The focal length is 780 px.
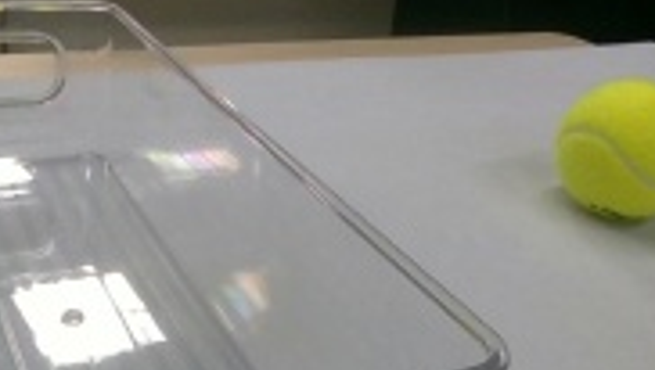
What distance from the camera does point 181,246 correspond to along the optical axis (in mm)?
299

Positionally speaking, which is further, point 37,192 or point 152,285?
point 37,192

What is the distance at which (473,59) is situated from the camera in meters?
0.604

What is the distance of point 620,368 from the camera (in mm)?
282

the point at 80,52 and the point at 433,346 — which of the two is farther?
the point at 80,52

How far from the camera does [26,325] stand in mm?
244

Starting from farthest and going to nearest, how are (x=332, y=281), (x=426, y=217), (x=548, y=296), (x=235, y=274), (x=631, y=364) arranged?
(x=426, y=217)
(x=548, y=296)
(x=631, y=364)
(x=235, y=274)
(x=332, y=281)

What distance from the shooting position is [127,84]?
12.57 inches

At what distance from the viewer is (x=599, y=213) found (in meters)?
0.393

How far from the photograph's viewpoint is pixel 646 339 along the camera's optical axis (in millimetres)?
302

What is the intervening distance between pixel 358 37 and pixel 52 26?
1.743 meters

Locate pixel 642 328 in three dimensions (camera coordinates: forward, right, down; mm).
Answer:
(308, 119, 55)

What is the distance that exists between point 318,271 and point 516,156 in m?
0.259

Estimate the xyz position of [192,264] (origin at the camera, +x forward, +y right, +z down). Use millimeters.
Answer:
(291, -51, 30)

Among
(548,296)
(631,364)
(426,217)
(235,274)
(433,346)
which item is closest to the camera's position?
(433,346)

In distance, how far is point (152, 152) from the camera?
30.6 centimetres

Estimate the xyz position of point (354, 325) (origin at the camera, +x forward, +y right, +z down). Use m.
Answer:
(0.196, 0.006, 0.035)

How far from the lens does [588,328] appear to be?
0.302 metres

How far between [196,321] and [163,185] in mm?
64

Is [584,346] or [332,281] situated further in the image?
[584,346]

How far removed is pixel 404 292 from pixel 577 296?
168 mm

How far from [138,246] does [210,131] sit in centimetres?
6.8

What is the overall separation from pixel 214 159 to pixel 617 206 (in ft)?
0.677
